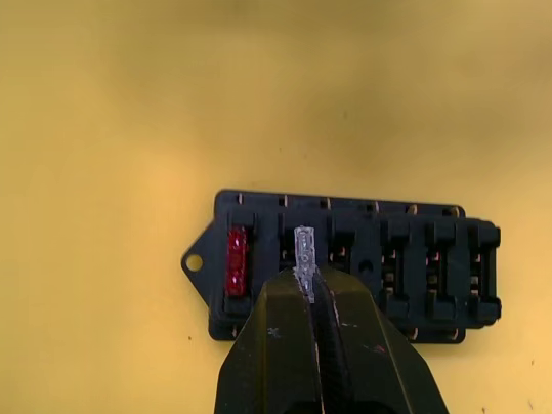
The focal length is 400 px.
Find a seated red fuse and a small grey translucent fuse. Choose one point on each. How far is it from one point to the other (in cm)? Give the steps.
Seated red fuse: at (237, 261), depth ~ 11.5 cm
Small grey translucent fuse: at (303, 249), depth ~ 11.0 cm
Gap in the image plane ~ 1.9 cm
Depth gap = 11.5 - 11.0 = 0.5 cm
Total distance = sqrt(gap in the image plane**2 + depth gap**2) = sqrt(1.9**2 + 0.5**2) = 2.0 cm
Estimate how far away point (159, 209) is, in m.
0.133
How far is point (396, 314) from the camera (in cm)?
11.9
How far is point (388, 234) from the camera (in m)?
0.120
